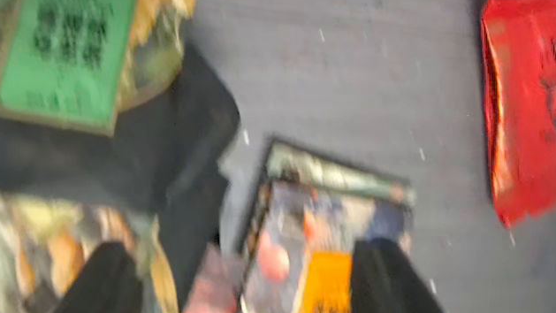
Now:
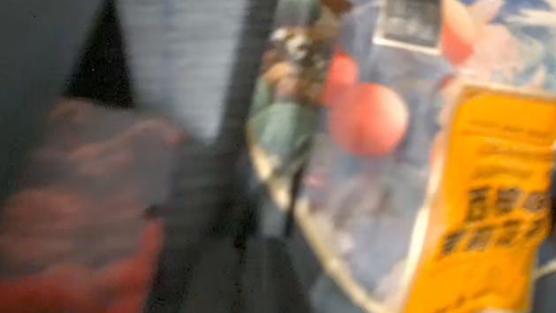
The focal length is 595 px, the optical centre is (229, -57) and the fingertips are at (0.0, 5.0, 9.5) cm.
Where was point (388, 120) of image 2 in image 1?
[281, 265]
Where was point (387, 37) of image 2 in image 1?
[283, 228]
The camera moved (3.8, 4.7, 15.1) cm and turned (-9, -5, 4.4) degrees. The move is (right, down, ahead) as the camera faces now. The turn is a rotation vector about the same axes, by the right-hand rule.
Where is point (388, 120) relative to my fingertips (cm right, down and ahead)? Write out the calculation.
Same point in image 1: (281, 265)
Lens distortion: small, but non-square pixels can throw off triangulation
Estimated depth ≈ 9.3 cm
Right of the camera ≈ 2.5 cm
Down from the camera ≈ 2.6 cm
From the fingertips = (right, down, depth) - fingertips = (2.5, 2.6, 9.3) - (0.0, 5.0, 9.5) = (2.5, -2.4, -0.2) cm
If I closed now, would that point be between the fingertips? no
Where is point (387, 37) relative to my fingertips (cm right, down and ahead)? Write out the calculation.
Same point in image 1: (283, 228)
Lens distortion: small, but non-square pixels can throw off triangulation
Estimated depth ≈ 9.3 cm
Right of the camera = (x - centre x) × depth / focal length = (387 - 229) × 9.3 / 595 = 2.5 cm
Down from the camera = (y - centre y) × depth / focal length = (37 - (-57)) × 9.3 / 595 = 1.5 cm
From the fingertips = (right, down, depth) - fingertips = (2.5, 1.5, 9.3) - (0.0, 5.0, 9.5) = (2.5, -3.5, -0.2) cm
If I closed now, would that point be between the fingertips? no
